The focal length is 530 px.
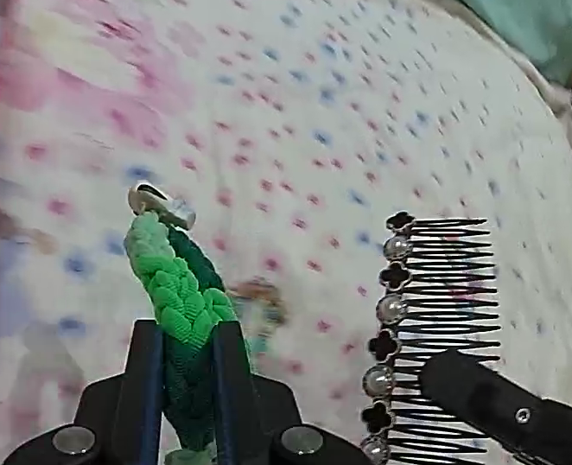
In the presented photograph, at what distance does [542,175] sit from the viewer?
0.57 m

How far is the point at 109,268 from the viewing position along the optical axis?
0.23m

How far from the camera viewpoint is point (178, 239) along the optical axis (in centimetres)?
14.1

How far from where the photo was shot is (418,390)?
0.604ft

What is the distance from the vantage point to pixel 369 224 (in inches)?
13.86

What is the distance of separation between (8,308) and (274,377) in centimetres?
13.5

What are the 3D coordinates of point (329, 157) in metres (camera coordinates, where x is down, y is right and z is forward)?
(-0.051, 0.031, 0.367)

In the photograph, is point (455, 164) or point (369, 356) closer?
point (369, 356)

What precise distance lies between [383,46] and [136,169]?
32.0 centimetres

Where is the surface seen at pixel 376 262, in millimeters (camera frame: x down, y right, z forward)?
(19, 57, 335)

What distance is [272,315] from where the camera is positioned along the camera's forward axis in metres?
0.28

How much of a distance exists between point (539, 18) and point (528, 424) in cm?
80.6

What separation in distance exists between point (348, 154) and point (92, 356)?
236mm

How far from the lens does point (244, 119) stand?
341mm

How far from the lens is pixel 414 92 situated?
0.47 m

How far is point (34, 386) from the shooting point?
189 millimetres

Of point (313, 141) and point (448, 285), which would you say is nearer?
point (448, 285)

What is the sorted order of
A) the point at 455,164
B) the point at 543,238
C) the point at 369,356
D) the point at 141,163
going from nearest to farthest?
the point at 141,163 < the point at 369,356 < the point at 455,164 < the point at 543,238

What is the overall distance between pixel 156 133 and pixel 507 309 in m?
0.29

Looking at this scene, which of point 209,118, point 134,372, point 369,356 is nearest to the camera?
point 134,372

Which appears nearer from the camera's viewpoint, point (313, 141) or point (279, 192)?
point (279, 192)

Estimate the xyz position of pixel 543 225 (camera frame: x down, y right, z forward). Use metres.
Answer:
(-0.004, 0.266, 0.504)

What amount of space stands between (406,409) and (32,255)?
165 mm
